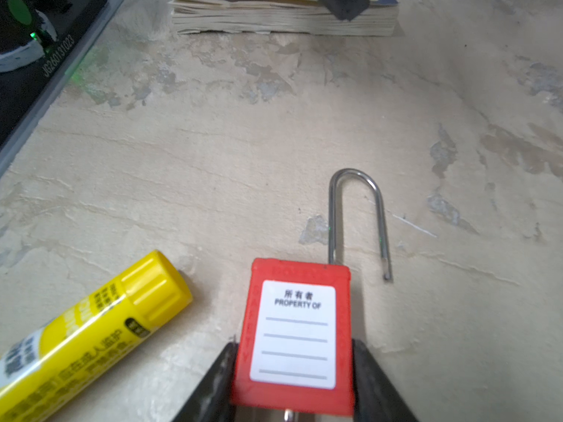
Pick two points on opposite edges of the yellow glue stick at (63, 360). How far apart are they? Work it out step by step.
Physical size ≈ 2.3 cm
Endpoints: (41, 328), (83, 389)
Size in the image = √((83 − 41)² + (389 − 328)²) = 74 px
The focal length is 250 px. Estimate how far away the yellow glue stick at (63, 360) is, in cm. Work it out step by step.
Depth = focal length × physical size / size in the image = 250 × 2.3 / 74 = 7.8 cm
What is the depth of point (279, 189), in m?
0.14
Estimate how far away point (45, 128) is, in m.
0.16
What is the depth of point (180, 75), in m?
0.18
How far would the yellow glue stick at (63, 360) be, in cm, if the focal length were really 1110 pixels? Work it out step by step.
Depth = focal length × physical size / size in the image = 1110 × 2.3 / 74 = 34.5 cm
